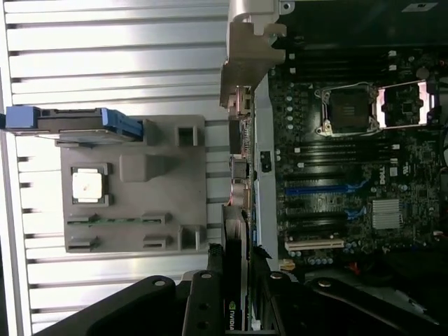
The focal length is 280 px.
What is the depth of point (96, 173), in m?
0.407
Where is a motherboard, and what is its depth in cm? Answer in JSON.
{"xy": [360, 136], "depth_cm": 41.5}
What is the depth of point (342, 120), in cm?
41.3
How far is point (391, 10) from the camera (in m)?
0.301
